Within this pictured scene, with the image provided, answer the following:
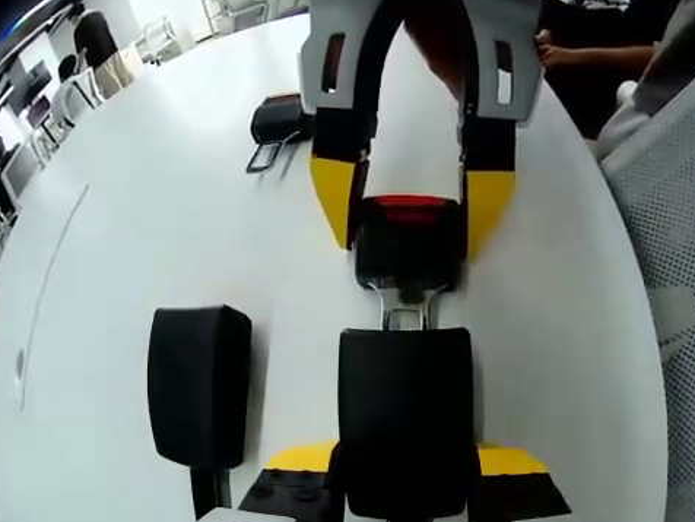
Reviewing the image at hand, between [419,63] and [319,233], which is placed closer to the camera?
[319,233]

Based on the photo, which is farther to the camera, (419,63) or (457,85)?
(419,63)

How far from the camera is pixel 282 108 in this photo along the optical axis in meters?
0.20

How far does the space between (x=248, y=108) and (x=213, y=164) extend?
0.259 ft

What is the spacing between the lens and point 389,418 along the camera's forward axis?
0.09 metres

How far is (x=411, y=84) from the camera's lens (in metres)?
0.25

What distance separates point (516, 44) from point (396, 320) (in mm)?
135

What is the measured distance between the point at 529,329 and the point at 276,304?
125 mm

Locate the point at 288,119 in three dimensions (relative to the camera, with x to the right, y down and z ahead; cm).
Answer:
(-4.5, -10.0, 20.1)

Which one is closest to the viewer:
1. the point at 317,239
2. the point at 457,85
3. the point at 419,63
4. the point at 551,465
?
the point at 551,465

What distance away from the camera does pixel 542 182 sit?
168 millimetres

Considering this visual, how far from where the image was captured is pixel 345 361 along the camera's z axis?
107mm

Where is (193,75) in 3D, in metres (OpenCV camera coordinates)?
(-0.260, -0.299, 0.388)

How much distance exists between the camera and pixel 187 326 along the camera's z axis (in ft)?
0.40

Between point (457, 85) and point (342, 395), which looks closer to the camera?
point (342, 395)

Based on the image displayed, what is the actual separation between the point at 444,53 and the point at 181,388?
7.62 inches

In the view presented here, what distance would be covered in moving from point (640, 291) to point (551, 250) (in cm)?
6.6

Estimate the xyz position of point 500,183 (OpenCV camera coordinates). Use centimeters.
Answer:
(6.3, -3.5, 11.8)

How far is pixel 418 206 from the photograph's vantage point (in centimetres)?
14.0

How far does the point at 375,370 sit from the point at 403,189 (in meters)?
0.11

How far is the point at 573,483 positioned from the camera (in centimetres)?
8.3

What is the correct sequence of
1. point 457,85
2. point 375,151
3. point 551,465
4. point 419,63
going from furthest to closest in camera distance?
point 419,63, point 375,151, point 457,85, point 551,465

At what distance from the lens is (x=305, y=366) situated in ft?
0.45
